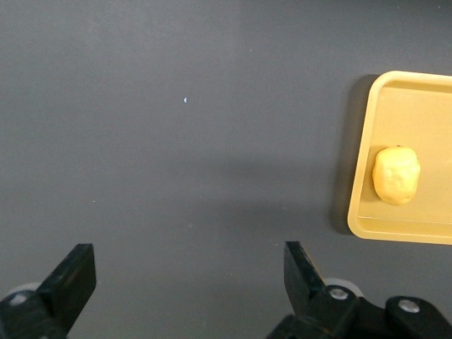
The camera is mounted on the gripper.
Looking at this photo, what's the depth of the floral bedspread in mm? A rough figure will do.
I can't see the floral bedspread here.

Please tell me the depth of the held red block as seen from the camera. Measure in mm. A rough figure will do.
There isn't a held red block in this view.

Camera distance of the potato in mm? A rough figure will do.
474 mm

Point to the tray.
(435, 108)

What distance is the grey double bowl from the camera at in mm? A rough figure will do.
I don't see the grey double bowl anywhere in the frame.

